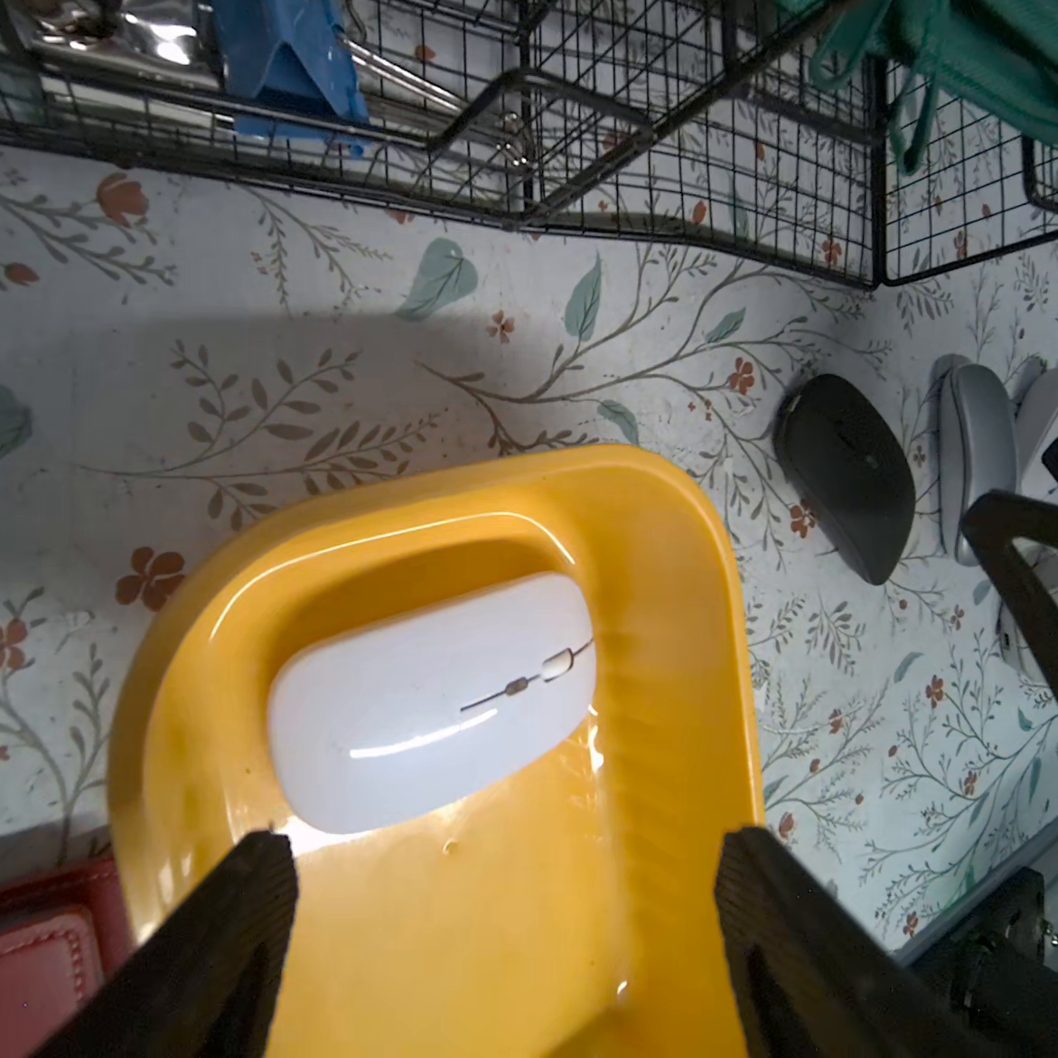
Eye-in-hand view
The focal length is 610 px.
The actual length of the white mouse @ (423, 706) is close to 10 cm.
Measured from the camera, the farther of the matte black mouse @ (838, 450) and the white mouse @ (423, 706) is the matte black mouse.
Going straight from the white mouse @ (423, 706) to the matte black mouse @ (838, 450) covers 22 cm.
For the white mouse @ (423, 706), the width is 6 cm.
